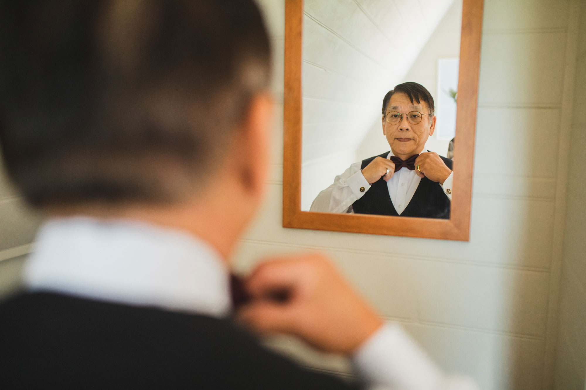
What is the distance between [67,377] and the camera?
262mm

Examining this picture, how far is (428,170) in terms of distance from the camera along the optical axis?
128cm

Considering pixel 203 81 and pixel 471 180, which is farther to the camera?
pixel 471 180

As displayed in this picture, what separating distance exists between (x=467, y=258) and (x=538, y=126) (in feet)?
1.53

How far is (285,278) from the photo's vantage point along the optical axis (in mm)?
417

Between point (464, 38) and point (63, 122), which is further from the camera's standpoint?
point (464, 38)

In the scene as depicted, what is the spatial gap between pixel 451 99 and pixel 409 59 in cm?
18

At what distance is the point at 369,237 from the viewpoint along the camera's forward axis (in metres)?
1.38

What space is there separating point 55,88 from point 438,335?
54.3 inches

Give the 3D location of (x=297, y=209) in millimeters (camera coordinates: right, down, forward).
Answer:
(18, 54, 1433)

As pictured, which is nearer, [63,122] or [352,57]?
[63,122]

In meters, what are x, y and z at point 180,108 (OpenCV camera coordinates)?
(-0.09, -0.07, 0.31)

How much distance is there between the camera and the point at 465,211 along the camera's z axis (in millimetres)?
1260

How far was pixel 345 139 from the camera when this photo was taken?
1343 mm

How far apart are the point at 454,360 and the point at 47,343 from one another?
1375 millimetres

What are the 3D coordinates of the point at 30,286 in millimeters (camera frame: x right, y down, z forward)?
(-218, 76, 324)

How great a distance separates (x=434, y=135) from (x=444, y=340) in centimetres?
71

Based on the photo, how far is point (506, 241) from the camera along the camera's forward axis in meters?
1.26

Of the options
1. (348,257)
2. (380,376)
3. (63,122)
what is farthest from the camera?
(348,257)

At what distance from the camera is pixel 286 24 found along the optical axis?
1.35 m

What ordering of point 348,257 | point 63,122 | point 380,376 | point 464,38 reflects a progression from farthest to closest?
1. point 348,257
2. point 464,38
3. point 380,376
4. point 63,122

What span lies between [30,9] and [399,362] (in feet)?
1.52

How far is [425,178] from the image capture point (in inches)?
50.6
